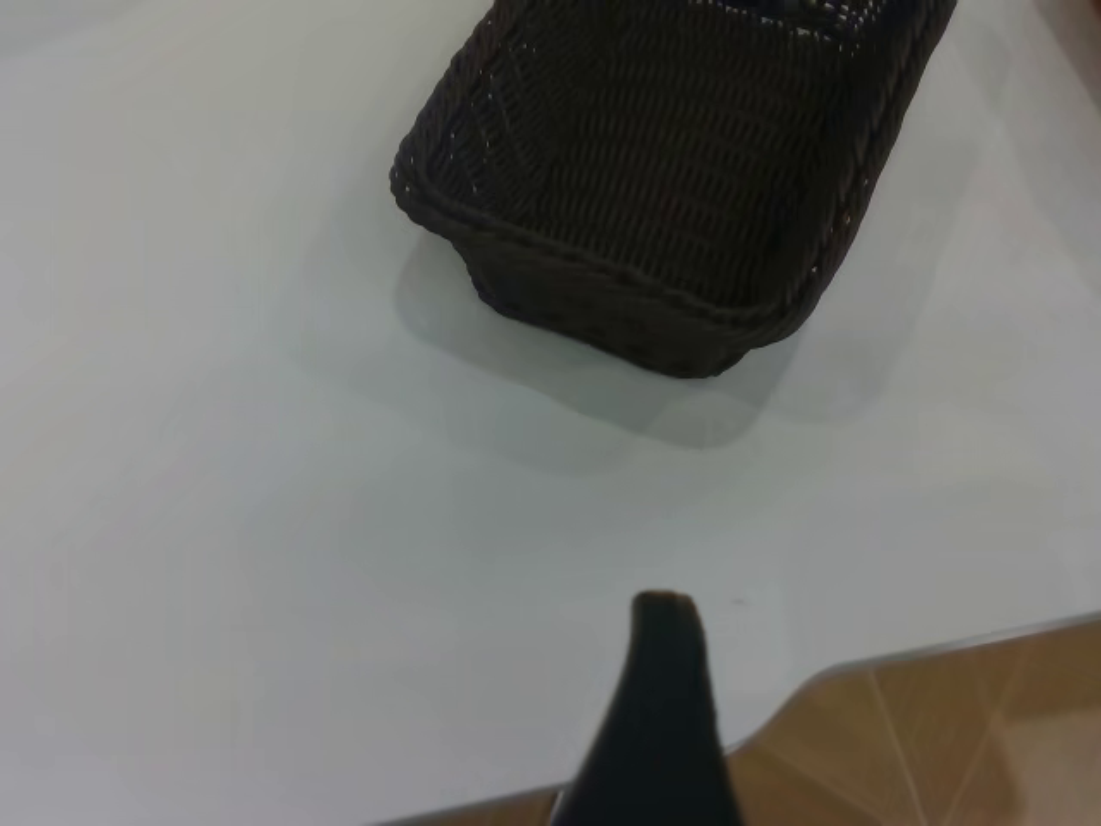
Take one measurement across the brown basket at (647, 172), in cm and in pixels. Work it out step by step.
Physical span ≈ 20.3 cm
Edge pixels: (466, 43), (862, 215)
Span in the image = sqrt((862 - 466)^2 + (215 - 43)^2) = 432 px
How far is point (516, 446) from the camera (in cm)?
52.3
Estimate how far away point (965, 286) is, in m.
0.563
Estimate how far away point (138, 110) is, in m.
0.624
